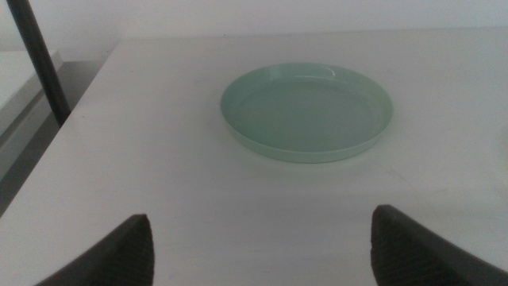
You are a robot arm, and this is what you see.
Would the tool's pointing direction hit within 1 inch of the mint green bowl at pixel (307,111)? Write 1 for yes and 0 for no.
0

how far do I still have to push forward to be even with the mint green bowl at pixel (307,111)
298 millimeters

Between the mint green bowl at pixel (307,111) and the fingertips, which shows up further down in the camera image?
the fingertips

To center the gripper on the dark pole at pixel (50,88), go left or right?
left

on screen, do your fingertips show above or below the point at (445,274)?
above

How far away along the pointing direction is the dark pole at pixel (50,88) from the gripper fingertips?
295 millimeters

